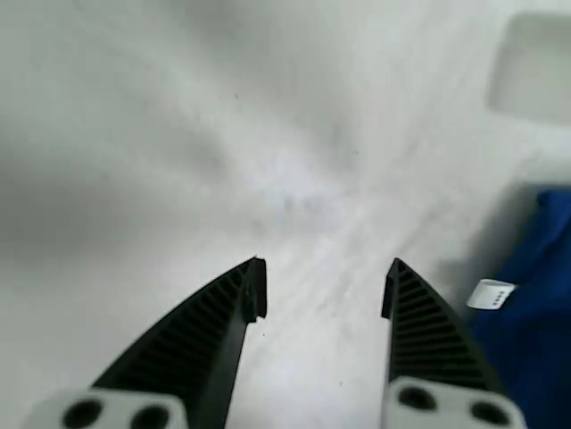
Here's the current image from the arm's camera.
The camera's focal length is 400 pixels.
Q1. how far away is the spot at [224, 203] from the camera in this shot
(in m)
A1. 0.14 metres

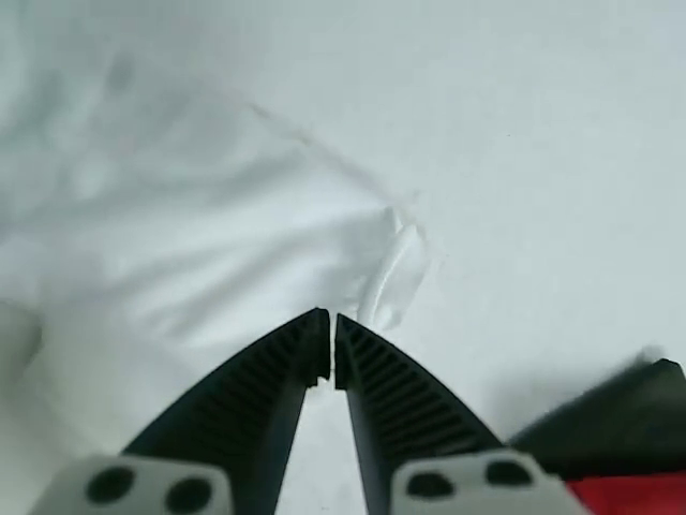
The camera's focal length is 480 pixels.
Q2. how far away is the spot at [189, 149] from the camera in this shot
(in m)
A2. 0.25 metres

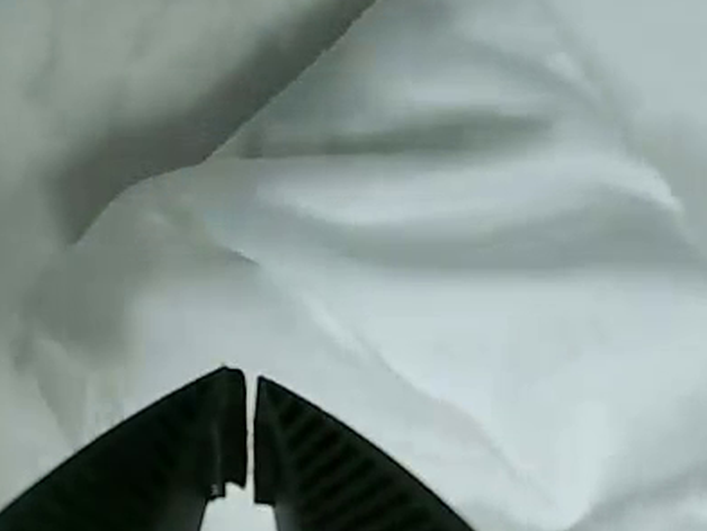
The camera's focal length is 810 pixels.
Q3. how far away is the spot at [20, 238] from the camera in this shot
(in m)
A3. 0.19 metres

